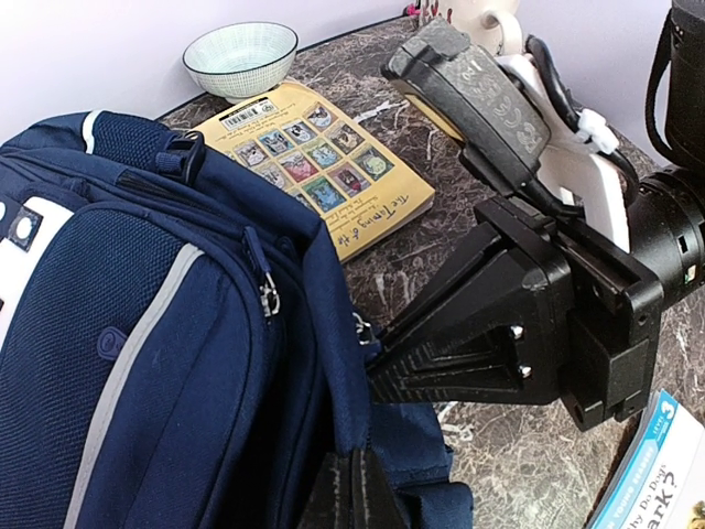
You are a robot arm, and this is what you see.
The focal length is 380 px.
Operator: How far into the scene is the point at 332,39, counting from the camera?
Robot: It's roughly 45.4 cm from the lens.
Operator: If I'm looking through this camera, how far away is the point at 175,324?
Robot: Maybe 12.4 cm.
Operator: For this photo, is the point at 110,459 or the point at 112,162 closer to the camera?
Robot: The point at 110,459, it seems.
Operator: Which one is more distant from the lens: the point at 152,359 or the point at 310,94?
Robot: The point at 310,94 is more distant.
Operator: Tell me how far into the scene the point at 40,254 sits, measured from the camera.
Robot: Close to 16.8 cm.
